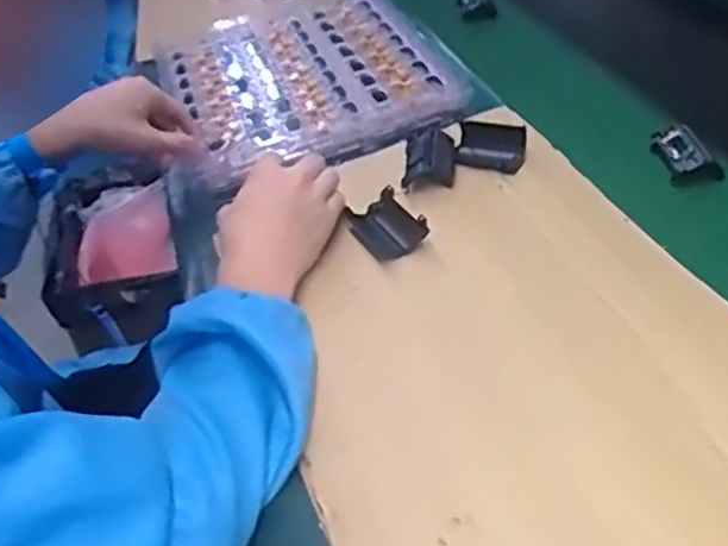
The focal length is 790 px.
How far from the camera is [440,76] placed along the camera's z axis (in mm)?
832

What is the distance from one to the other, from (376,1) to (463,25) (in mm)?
128

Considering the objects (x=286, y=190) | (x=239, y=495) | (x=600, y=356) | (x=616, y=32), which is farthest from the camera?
(x=616, y=32)

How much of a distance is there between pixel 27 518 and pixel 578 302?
14.84 inches

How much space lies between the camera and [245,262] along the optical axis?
24.52 inches

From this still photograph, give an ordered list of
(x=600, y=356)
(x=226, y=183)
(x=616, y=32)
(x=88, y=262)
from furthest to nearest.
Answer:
(x=616, y=32) → (x=88, y=262) → (x=226, y=183) → (x=600, y=356)

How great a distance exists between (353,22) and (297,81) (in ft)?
0.562

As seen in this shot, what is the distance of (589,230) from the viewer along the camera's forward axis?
620 millimetres

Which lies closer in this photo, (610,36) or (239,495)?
(239,495)

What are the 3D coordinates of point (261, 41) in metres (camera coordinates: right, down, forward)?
(-0.128, -0.291, 1.011)

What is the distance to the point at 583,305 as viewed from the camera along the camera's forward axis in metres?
0.571

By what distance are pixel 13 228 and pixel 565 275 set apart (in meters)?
0.518

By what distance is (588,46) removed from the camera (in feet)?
4.749

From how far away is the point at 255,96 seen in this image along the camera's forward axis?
883 mm

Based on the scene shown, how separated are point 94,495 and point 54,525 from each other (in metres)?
0.023

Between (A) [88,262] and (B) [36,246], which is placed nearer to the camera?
(B) [36,246]

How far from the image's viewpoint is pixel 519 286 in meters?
0.598

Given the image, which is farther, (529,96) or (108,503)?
(529,96)

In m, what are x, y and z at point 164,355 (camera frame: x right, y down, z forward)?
(-0.136, 0.056, 0.558)

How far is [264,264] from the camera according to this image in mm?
627

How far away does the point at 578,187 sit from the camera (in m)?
0.659

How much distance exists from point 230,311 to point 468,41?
0.585m

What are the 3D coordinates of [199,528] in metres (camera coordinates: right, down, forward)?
(-0.090, 0.141, 0.445)
